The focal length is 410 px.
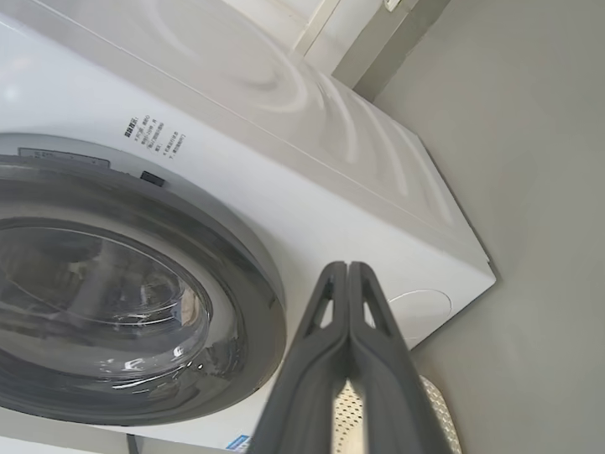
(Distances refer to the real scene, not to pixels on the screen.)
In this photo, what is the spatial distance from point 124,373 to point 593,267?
2.049 feet

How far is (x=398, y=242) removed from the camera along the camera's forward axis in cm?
46.5

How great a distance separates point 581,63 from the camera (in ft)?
1.81

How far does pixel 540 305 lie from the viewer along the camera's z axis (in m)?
0.48

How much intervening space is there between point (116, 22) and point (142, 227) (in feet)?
0.65

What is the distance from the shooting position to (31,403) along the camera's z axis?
57.0 centimetres

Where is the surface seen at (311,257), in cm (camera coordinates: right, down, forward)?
(1.1, 3.4, 47.0)

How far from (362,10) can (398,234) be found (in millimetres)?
862

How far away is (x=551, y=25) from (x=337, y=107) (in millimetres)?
397

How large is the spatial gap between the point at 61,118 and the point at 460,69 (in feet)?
2.45

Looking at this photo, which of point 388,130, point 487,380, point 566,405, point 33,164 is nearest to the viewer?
point 33,164

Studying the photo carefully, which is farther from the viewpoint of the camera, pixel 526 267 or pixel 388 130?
pixel 388 130

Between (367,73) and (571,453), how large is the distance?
2.959ft

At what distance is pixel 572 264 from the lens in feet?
1.51

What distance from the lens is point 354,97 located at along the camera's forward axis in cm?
72.7

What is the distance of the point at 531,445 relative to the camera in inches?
16.91

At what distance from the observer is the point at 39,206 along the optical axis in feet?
1.17

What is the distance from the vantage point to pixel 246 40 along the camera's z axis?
56.9cm

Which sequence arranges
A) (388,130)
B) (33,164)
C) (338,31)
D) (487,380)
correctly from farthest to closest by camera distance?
(338,31) > (388,130) > (487,380) > (33,164)

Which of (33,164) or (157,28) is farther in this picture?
(157,28)

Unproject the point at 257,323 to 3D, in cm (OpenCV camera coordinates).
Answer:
(-4.9, 10.6, 46.3)

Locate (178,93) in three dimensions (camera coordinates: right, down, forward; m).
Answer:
(-0.111, -0.119, 0.368)
